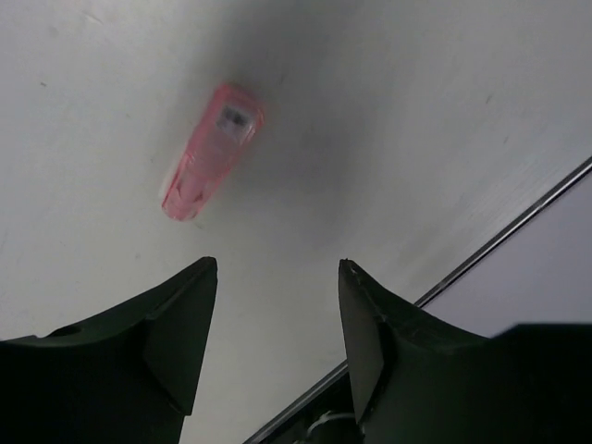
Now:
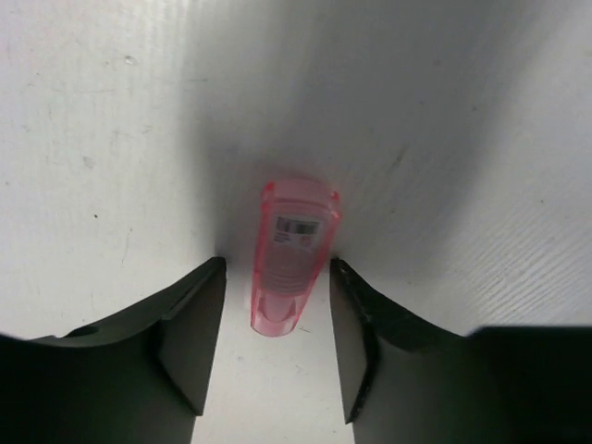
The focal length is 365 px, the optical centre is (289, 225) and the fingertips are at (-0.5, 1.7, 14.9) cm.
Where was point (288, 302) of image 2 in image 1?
[201, 185]
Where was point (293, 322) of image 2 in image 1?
[198, 208]
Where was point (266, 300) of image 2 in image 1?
[185, 178]
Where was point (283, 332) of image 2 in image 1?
[187, 216]
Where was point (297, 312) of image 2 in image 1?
[204, 198]
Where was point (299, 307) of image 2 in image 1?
[207, 193]
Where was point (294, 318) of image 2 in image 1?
[200, 204]
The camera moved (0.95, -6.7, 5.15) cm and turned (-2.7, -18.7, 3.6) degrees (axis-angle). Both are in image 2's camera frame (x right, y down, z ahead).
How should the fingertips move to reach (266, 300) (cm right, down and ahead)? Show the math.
Match in image 1: (185, 178)
Lens distortion: small
Corrected for the turn = (185, 178) rotated by (2.7, 18.7, -3.6) degrees = (303, 165)
Parallax in y = 165 − 300 = -135 px
Pixels from centre = 165 − 225 = -60 px
Depth = (focal length × move down − pixels from centre × move ahead) ÷ parallax = (365 × (-6.7) − (-60) × 5.15) ÷ (-135) = (-2445.5 − (-309)) ÷ (-135) = -2136.5 ÷ (-135) = 15.8 cm
Right of the camera = (x − centre x) × depth ÷ focal length = (266 − 289) × 15.8 ÷ 365 = -1.0 cm
Down from the camera = (y − centre y) × depth ÷ focal length = (300 − 225) × 15.8 ÷ 365 = 3.2 cm
From the fingertips = (right, down, depth) − fingertips = (-1.0, 3.2, 15.8) − (-0.5, 1.7, 14.9) = (-0.5, 1.5, 0.9) cm
Would closing now pinch that exact spot? maybe
